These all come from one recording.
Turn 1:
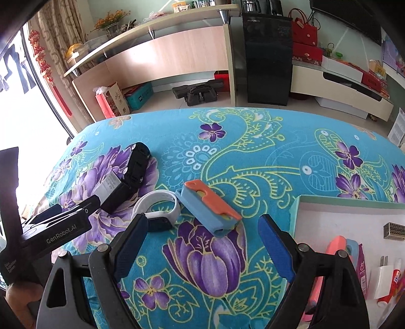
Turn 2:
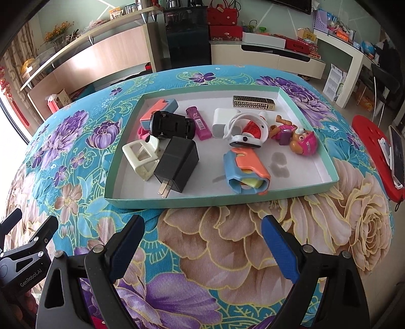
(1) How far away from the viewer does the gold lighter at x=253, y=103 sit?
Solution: 253 mm
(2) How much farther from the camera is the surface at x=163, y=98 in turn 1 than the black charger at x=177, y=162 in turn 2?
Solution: 1193 mm
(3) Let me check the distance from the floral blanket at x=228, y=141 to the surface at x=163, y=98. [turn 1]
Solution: 1378 mm
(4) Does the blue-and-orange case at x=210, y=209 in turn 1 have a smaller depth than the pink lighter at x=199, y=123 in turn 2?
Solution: yep
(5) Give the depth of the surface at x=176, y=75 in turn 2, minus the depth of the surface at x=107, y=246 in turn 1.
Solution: 291 mm
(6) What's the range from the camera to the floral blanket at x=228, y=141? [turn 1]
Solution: 229 mm
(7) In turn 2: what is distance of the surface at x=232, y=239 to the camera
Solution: 149 mm
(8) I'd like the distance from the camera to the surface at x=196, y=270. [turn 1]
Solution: 140 mm
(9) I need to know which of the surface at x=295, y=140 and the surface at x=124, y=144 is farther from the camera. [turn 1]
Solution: the surface at x=124, y=144
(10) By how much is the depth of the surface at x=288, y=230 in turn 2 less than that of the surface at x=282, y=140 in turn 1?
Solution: 68 mm
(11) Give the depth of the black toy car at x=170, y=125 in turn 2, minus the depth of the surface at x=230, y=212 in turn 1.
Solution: 35 mm
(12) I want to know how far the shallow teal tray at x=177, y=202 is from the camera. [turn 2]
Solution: 156 mm
